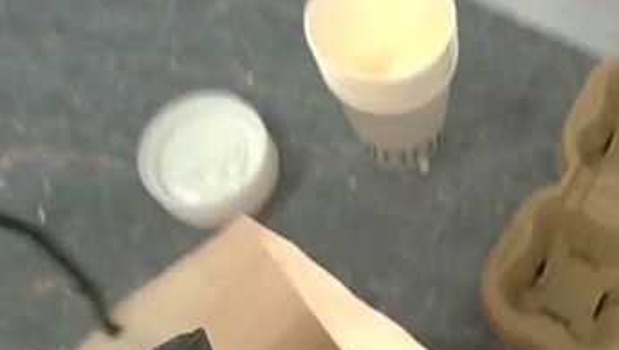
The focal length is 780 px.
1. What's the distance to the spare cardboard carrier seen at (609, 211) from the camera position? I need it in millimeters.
463 millimeters
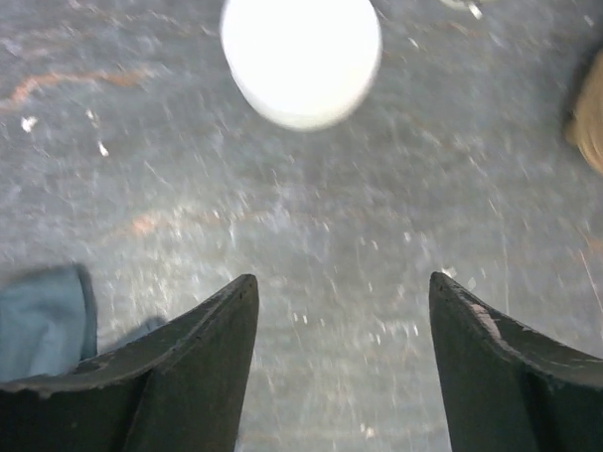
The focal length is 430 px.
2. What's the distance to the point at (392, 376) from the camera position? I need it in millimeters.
338 millimeters
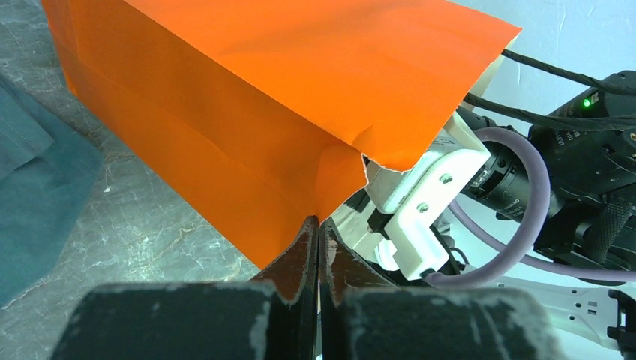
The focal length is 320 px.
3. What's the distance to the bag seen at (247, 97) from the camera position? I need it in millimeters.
145 millimeters
